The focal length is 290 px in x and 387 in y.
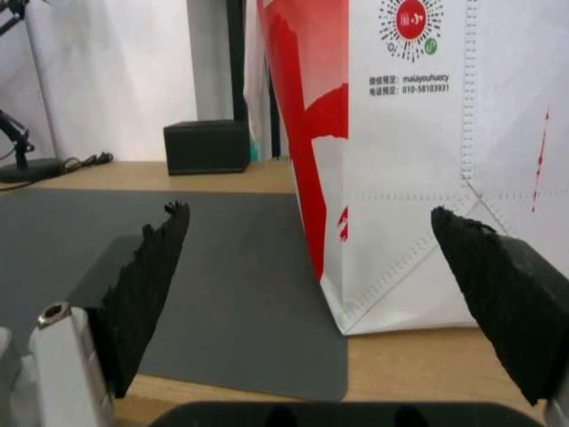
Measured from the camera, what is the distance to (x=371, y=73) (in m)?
0.214

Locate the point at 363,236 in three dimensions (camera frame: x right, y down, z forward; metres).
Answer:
(0.064, 0.015, 0.237)

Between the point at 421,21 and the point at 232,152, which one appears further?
the point at 232,152

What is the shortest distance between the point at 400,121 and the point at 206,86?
0.804 m

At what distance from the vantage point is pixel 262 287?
1.086 feet

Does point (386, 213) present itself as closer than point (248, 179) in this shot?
Yes

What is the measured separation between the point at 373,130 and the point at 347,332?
0.435ft

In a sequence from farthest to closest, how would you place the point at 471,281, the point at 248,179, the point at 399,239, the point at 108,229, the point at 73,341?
the point at 248,179 > the point at 108,229 > the point at 399,239 > the point at 471,281 > the point at 73,341

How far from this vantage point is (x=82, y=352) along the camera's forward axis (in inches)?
2.50

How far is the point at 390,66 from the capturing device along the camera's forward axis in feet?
0.694

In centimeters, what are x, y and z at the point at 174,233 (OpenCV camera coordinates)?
(-4.2, 0.6, 10.9)

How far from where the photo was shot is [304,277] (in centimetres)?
34.0

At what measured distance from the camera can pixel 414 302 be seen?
0.244 metres

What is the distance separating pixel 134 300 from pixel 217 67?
0.977 m

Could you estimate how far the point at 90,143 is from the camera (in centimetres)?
96.1

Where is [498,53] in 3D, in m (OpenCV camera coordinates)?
(0.152, -0.085, 0.204)

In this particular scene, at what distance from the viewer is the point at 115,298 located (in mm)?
74

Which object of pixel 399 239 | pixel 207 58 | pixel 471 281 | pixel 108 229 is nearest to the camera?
pixel 471 281

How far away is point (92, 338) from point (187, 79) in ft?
2.849

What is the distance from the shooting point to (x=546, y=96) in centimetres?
20.6

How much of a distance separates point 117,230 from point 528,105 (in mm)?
536

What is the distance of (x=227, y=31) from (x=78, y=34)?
0.456m

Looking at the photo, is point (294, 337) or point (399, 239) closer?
point (399, 239)
